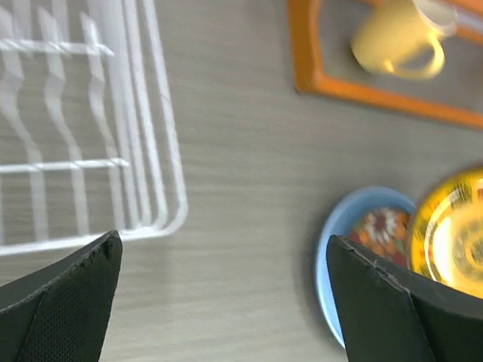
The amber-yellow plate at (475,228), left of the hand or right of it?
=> right
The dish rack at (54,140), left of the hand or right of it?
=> left
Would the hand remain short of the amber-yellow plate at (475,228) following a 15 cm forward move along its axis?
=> no
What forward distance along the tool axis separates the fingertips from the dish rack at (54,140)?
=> 166 mm
